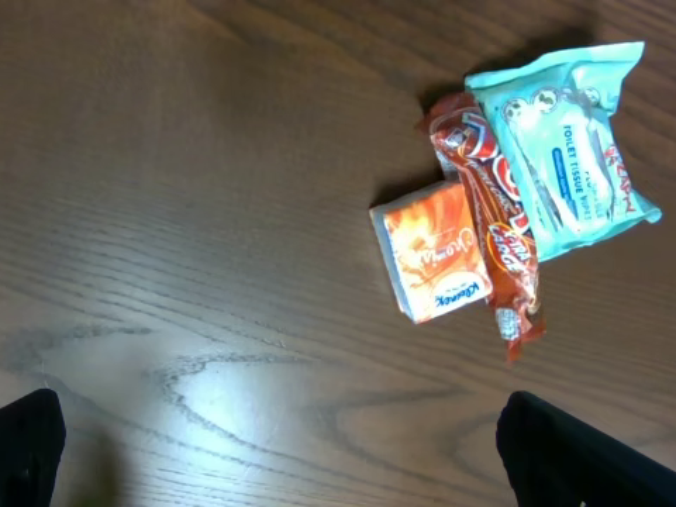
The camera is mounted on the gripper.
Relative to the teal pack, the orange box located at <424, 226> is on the left in the image.
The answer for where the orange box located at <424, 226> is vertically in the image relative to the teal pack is down.
